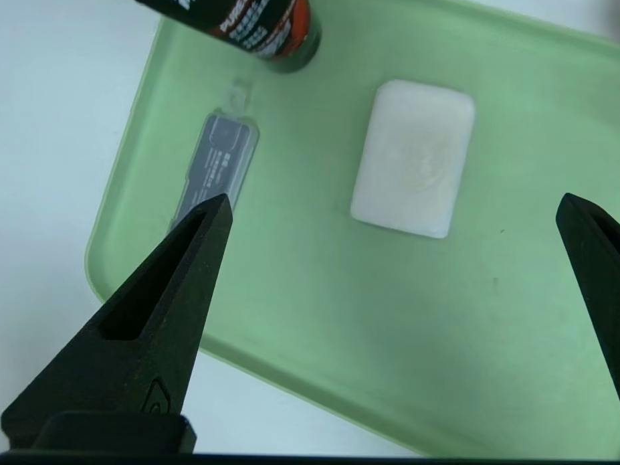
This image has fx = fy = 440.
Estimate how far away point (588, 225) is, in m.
0.111
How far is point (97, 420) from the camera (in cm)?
6.2
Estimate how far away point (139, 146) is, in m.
0.312
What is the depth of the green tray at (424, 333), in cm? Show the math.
Real size ≈ 27.5 cm
Edge pixels: (359, 423), (493, 10)
Size in the image = sqrt((493 - 359)^2 + (423 - 10)^2) = 434 px
Distance = focal length * real size / size in the image = 440 * 27.5 / 434 = 27.9 cm
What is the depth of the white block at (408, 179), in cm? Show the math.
Real size ≈ 8.5 cm
Edge pixels: (397, 230), (430, 85)
Size in the image = sqrt((430 - 397)^2 + (230 - 85)^2) = 149 px
Distance = focal length * real size / size in the image = 440 * 8.5 / 149 = 25.1 cm
